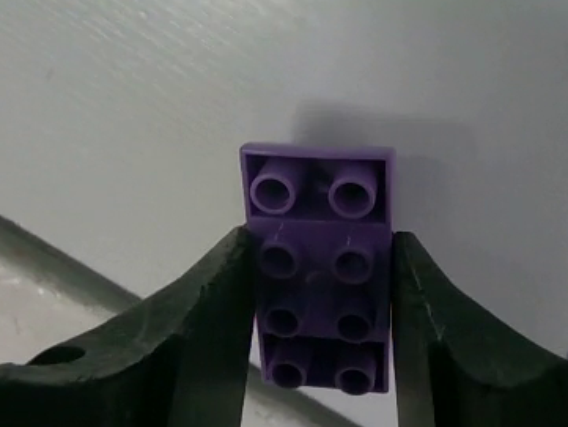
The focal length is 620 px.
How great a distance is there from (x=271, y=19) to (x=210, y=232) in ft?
0.206

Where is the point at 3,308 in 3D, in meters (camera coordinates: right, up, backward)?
(-0.086, -0.029, -0.201)

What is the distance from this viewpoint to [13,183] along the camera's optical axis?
0.598ft

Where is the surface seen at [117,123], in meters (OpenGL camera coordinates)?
(-0.043, 0.024, -0.165)

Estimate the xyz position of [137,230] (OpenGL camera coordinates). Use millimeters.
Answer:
(-41, -5, -181)

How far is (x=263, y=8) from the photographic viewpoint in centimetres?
14.2

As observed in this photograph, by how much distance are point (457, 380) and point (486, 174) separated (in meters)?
0.096

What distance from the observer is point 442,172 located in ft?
0.498

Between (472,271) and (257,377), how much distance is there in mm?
76

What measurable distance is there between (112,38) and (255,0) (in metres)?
0.038

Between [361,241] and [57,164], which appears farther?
[57,164]

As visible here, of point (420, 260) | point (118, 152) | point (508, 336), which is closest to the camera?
point (508, 336)

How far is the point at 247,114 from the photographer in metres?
0.156

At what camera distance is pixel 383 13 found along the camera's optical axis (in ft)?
0.447

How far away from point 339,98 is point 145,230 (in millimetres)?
69

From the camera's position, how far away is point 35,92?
6.55 inches

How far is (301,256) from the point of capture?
0.138 meters

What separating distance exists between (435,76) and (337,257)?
0.048 meters

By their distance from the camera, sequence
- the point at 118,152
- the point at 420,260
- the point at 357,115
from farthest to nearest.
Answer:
the point at 118,152 > the point at 357,115 > the point at 420,260

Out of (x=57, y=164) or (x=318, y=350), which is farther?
(x=57, y=164)

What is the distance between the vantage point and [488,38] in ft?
0.438

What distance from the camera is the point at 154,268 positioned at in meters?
0.186

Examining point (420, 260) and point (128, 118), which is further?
point (128, 118)
